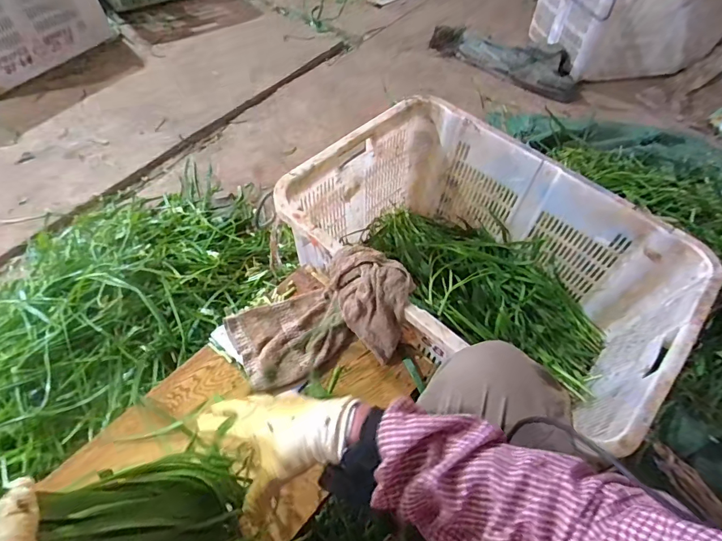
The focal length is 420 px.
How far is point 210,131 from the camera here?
145.7 cm

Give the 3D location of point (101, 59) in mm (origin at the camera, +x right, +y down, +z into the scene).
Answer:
(-1034, -843, 1693)

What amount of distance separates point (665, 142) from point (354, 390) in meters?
2.240

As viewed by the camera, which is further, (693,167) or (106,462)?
(693,167)

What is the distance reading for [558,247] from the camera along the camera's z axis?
39.65 inches

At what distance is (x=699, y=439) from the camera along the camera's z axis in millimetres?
858

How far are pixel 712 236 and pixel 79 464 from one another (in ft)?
5.336

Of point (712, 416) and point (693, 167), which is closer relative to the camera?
point (712, 416)

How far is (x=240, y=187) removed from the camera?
1.277 meters

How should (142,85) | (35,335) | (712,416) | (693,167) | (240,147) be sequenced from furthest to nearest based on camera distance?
(693,167) → (142,85) → (240,147) → (712,416) → (35,335)

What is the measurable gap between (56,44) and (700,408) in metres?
2.306

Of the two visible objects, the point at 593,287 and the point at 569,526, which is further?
the point at 593,287

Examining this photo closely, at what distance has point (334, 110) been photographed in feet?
5.538

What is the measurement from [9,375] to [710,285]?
121.1 cm

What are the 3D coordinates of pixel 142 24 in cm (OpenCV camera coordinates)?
(-96.1, -108.5, 186.8)

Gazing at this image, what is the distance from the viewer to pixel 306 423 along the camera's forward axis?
0.398 m

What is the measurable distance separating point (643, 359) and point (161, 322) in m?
0.887

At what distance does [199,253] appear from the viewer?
1022 millimetres

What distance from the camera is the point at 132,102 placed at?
1.509 meters

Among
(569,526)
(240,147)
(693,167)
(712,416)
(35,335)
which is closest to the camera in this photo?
(569,526)

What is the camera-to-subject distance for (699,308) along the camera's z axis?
708 millimetres

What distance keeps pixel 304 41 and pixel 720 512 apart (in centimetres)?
209.1

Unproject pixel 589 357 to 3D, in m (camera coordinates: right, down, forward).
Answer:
(0.519, 0.198, 0.962)
